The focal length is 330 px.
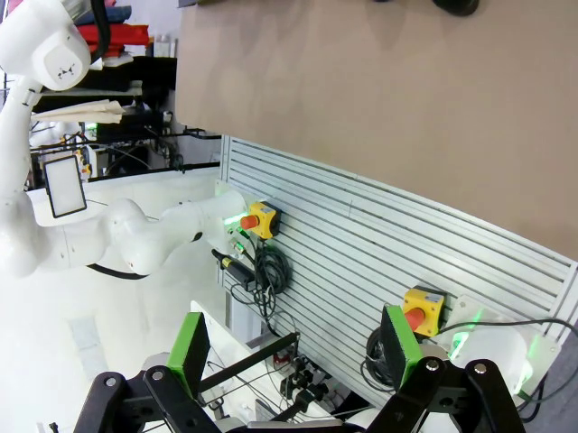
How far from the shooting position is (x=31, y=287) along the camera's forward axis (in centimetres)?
149.4

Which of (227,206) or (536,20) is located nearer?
(536,20)

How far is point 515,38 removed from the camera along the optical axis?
296mm

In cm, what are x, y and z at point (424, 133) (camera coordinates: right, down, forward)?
(19.4, -13.0, 43.1)

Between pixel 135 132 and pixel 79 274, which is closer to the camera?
pixel 79 274

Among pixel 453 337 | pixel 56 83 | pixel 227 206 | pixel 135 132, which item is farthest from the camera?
pixel 135 132

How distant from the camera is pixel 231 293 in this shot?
115.0 centimetres

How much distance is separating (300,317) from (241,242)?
0.28m

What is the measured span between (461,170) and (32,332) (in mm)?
2339

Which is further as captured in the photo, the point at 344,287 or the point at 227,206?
the point at 227,206

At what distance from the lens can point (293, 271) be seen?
91.1 centimetres

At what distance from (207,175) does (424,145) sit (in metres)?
1.70

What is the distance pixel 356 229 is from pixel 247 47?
478mm

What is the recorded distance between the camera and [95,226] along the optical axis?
716 millimetres

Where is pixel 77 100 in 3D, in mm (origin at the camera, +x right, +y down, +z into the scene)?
(-1210, -707, 1515)

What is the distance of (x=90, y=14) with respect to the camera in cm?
126.1

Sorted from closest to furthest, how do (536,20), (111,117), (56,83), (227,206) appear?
1. (536,20)
2. (56,83)
3. (227,206)
4. (111,117)

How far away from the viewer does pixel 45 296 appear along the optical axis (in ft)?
5.14

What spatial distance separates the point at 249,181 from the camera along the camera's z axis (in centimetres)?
96.8

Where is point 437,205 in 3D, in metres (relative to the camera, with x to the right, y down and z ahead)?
(0.281, -0.035, 0.575)

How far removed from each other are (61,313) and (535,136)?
2303mm

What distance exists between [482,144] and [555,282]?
0.29 m

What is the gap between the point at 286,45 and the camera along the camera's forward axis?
22.69 inches
